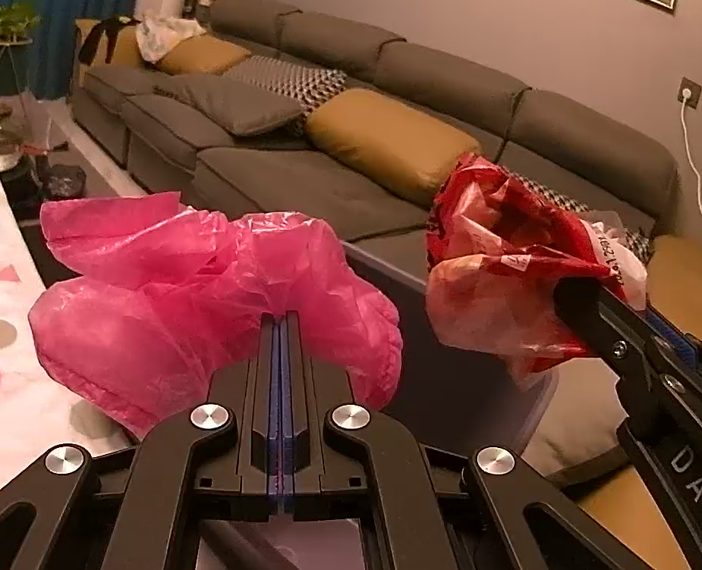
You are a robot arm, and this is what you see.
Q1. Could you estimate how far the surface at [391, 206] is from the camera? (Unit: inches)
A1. 57.7 inches

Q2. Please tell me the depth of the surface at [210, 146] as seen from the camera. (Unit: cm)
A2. 146.3 centimetres

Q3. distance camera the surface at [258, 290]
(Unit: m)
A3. 0.121 metres

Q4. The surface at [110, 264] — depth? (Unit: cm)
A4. 12.8 centimetres

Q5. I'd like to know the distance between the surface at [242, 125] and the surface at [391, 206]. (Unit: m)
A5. 0.627 metres

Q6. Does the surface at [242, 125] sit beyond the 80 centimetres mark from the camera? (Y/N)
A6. Y

